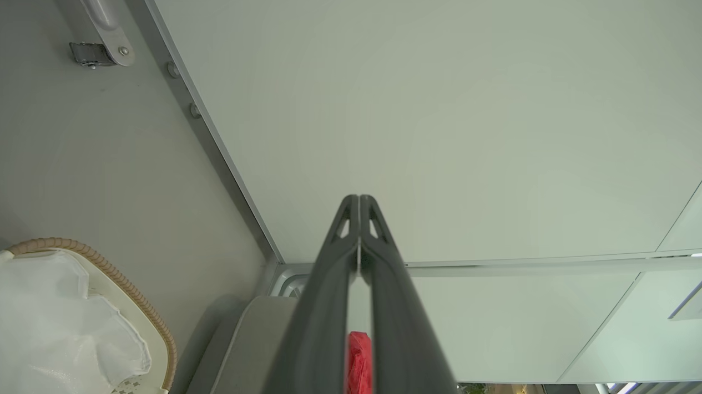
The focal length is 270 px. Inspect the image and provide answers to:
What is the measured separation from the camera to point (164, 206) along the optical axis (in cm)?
58.0

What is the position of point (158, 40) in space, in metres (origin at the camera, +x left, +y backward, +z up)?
(0.427, -0.568, 0.347)

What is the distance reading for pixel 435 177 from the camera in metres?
0.658

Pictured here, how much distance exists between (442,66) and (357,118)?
194 mm

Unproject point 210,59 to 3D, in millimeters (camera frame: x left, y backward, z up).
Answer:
(287, -535, 282)

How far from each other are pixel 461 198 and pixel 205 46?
671 millimetres

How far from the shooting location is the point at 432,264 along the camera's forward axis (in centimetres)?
86.2

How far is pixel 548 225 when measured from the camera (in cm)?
70.4

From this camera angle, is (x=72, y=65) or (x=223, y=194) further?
(x=223, y=194)

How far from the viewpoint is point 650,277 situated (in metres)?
0.763

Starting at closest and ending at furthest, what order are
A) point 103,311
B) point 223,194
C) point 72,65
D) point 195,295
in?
point 103,311 → point 72,65 → point 195,295 → point 223,194

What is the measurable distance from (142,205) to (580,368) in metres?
1.729

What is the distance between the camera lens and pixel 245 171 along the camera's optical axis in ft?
2.316

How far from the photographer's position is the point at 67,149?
0.403 m

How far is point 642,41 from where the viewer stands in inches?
16.39

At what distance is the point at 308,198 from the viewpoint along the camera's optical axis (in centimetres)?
74.1

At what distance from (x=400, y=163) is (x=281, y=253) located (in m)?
0.510

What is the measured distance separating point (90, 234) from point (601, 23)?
0.917 m

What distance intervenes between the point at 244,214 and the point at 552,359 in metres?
1.421

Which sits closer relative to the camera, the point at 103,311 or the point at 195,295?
the point at 103,311

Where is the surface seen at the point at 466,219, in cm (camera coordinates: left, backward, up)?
(-31.4, -73.1, -6.1)

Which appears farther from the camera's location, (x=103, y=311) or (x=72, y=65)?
(x=72, y=65)

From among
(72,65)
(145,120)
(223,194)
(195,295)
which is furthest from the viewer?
(223,194)
